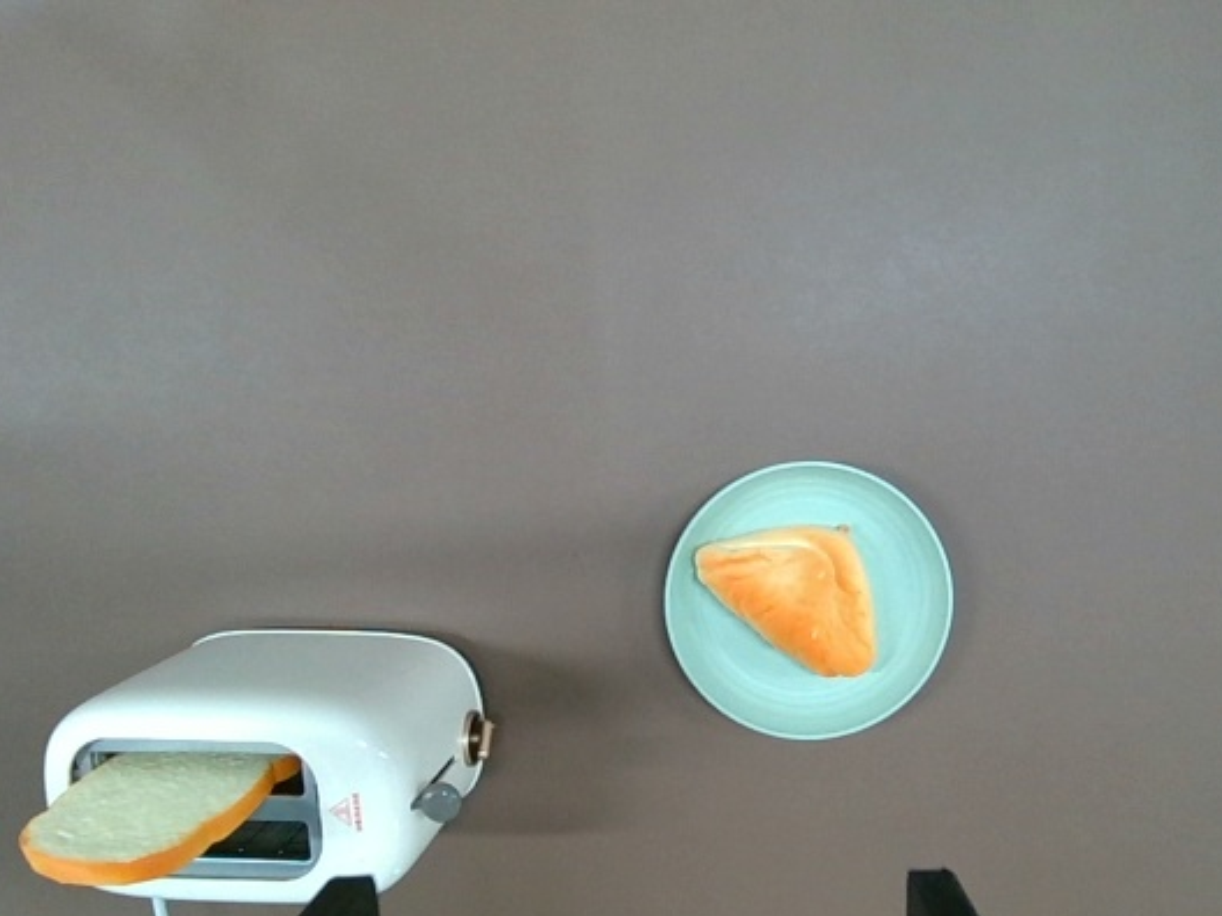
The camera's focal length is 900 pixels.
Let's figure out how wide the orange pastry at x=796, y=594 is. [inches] 3.7 in
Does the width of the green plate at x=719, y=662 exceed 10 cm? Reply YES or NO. YES
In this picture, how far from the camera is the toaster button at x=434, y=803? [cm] 53.3 cm
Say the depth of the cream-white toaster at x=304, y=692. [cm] 53.9 cm
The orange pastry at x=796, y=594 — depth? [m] 0.599 m
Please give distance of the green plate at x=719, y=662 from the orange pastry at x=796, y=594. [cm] 8.5 cm
